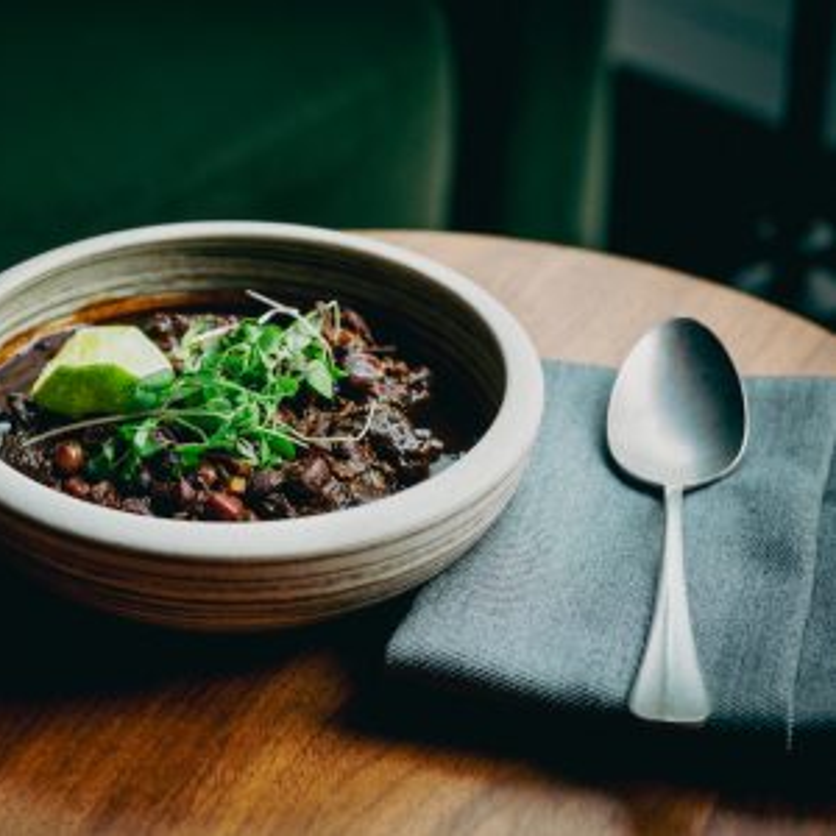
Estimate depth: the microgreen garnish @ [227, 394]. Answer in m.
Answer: 0.564 m.
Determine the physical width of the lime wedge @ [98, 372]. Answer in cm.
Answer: 2.7 cm.
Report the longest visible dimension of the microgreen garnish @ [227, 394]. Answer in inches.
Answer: 4.1 in.
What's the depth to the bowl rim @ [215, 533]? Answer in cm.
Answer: 49.2 cm.
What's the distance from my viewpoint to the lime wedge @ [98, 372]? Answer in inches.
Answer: 21.9 in.
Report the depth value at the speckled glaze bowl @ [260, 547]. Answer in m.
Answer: 0.490 m.
